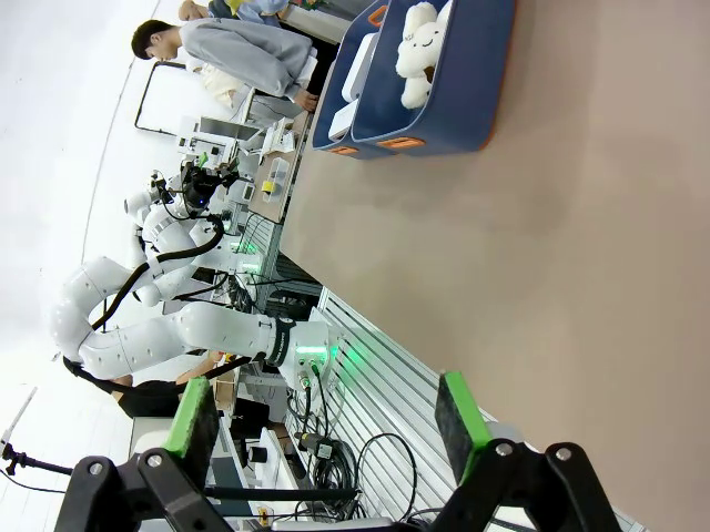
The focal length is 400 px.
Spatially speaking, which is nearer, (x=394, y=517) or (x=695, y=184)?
(x=695, y=184)

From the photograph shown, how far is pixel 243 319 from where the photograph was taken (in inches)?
37.82

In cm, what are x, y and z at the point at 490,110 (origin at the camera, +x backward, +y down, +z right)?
(-40.9, -18.4, 15.1)

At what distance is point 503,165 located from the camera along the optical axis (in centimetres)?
40.2

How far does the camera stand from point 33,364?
12.866 ft

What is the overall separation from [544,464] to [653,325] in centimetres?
21.1

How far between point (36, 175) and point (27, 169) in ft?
0.542

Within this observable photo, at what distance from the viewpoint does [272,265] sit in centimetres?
225.6

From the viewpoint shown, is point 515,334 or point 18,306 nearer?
point 515,334

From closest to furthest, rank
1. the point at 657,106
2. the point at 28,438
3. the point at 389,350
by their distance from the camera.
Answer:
the point at 657,106 < the point at 389,350 < the point at 28,438

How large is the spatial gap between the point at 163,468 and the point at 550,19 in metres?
0.503

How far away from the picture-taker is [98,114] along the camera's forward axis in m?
4.196

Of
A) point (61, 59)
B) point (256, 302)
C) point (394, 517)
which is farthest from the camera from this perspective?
point (61, 59)

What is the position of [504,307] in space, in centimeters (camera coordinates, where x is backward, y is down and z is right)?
(-37.0, 3.3, 14.3)

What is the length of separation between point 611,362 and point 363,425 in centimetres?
66.5

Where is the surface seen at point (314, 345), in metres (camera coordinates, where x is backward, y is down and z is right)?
(-1.018, 0.183, -0.107)

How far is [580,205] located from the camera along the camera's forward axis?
0.305 meters

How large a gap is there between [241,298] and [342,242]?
5.599 feet

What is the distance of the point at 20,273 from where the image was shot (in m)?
3.856

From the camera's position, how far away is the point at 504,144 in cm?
40.4

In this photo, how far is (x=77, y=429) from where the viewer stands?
10.979 feet

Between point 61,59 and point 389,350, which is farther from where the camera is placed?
point 61,59

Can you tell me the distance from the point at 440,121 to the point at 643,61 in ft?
0.710
